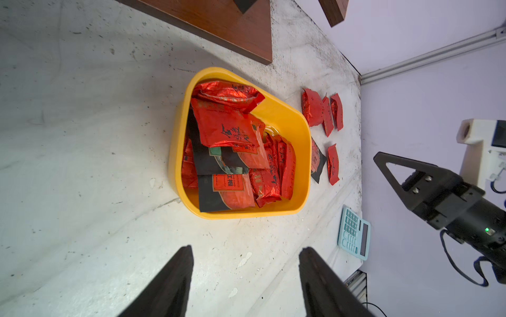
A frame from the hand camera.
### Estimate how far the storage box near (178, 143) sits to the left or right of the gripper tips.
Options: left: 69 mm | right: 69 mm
left: 69 mm

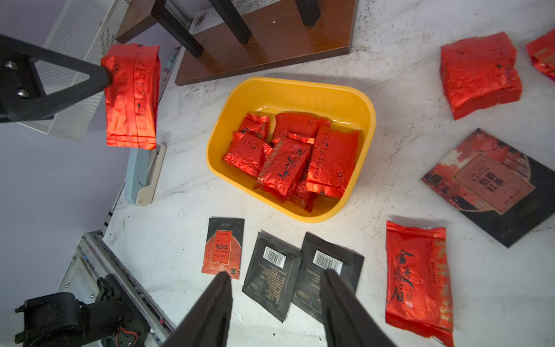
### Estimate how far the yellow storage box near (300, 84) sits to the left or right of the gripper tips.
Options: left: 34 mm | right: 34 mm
right: 34 mm

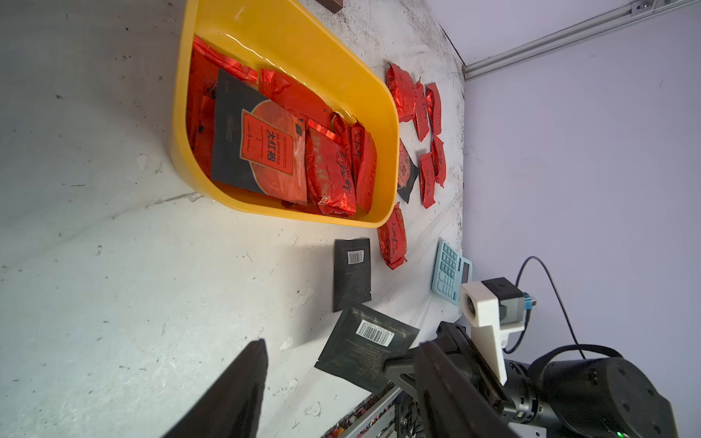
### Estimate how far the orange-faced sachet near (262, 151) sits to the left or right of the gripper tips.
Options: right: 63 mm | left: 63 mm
left: 63 mm

